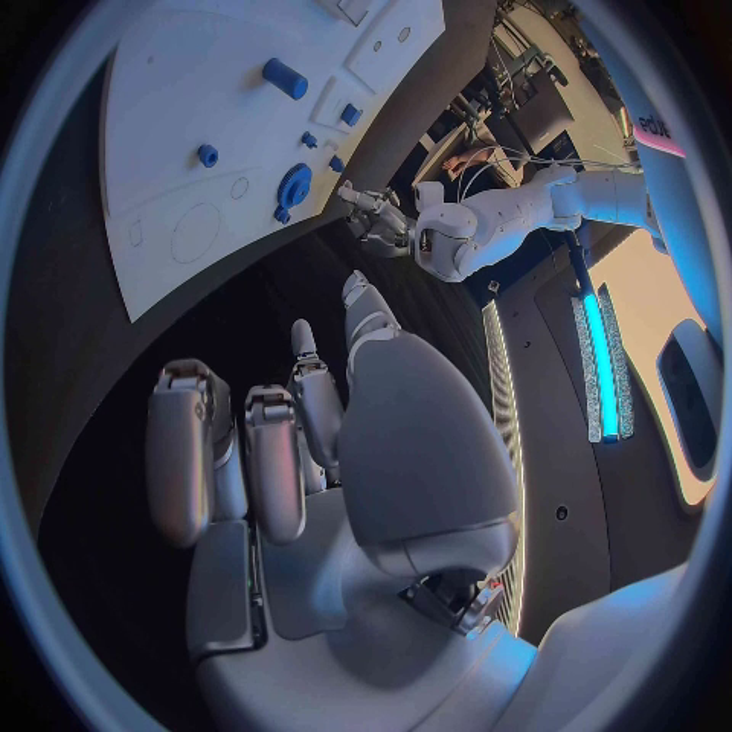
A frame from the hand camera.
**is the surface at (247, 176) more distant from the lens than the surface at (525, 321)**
No.

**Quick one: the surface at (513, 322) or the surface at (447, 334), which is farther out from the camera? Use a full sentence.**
For the surface at (447, 334) versus the surface at (513, 322), the deeper object is the surface at (513, 322).

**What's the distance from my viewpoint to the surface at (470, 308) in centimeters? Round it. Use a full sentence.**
In camera coordinates, the surface at (470, 308) has a depth of 236 centimeters.

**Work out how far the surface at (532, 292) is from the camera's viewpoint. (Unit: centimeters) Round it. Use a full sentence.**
Along the camera's viewing axis, the surface at (532, 292) is 206 centimeters out.

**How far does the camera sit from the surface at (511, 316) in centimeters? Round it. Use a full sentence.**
The surface at (511, 316) has a depth from the camera of 218 centimeters.

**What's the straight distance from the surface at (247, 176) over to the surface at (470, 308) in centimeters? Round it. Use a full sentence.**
The straight-line distance between the surface at (247, 176) and the surface at (470, 308) is 270 centimeters.

